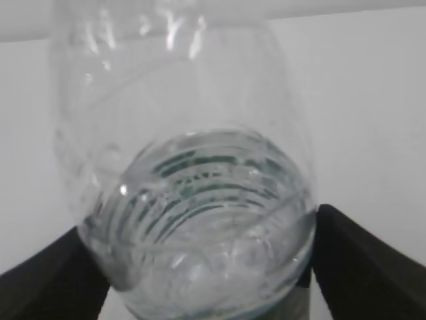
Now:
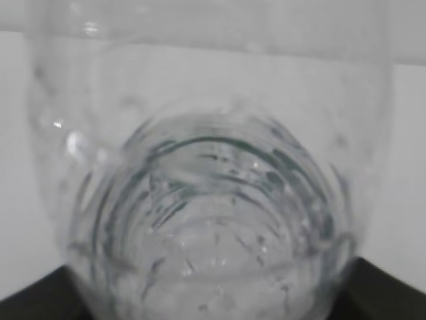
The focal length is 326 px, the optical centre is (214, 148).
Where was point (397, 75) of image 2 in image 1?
[394, 16]
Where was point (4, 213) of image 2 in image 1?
out of view
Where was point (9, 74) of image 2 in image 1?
out of view
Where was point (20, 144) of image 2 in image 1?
out of view
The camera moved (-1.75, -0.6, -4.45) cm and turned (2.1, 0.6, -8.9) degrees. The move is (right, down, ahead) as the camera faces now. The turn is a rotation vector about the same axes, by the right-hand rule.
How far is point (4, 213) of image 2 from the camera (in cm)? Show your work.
In image 1: out of view, so can't triangulate
Estimated depth ≈ 23.9 cm
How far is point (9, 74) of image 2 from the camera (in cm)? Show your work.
In image 1: out of view, so can't triangulate
Estimated depth ≈ 40.2 cm
